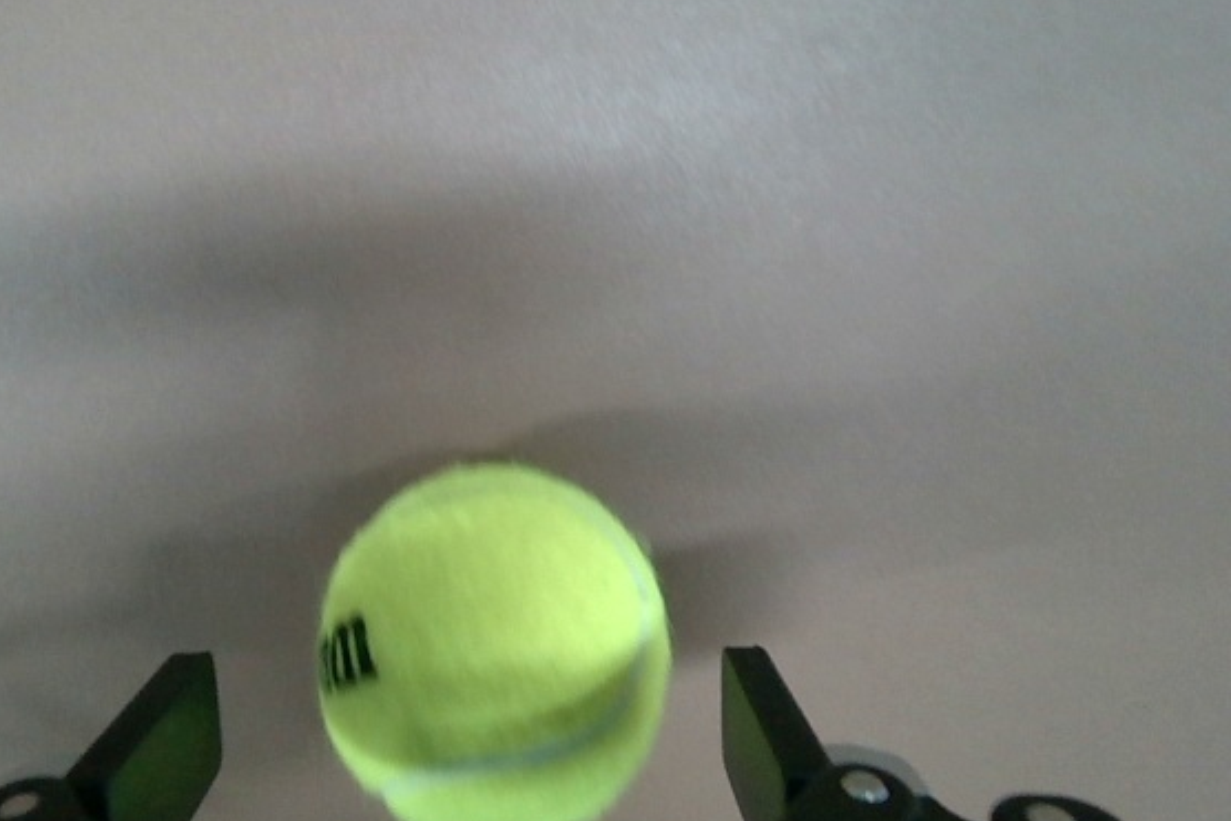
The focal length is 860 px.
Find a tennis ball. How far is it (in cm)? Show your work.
Location: (494, 631)
Opposite edges: (322, 657), (669, 657)
Apparent span = 669 − 322 = 347 px
Real span ≈ 6.2 cm
Distance from the camera = focal length × real span ÷ apparent span = 860 × 6.2 ÷ 347 = 15.4 cm
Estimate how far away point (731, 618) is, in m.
0.197
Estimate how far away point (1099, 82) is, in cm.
17.7
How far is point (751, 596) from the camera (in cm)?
19.6
